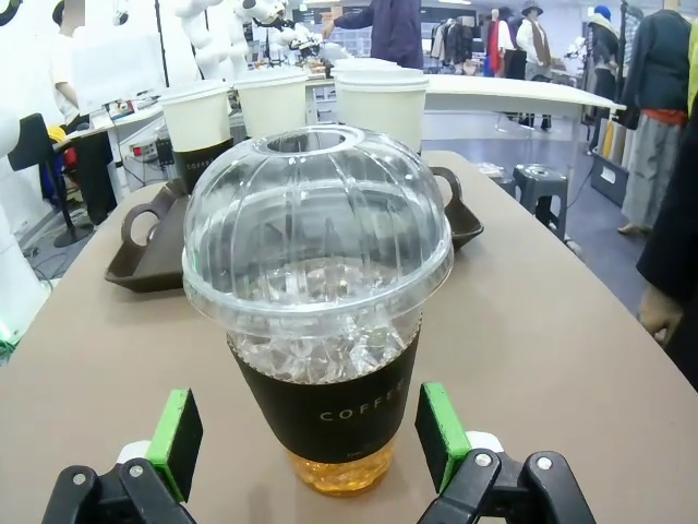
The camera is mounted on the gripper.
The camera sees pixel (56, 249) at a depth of 242 centimetres.
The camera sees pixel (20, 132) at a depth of 188 centimetres.
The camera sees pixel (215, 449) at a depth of 22 centimetres.
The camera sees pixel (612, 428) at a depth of 20 centimetres.
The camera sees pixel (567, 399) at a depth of 23 centimetres.
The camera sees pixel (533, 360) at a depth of 26 centimetres.
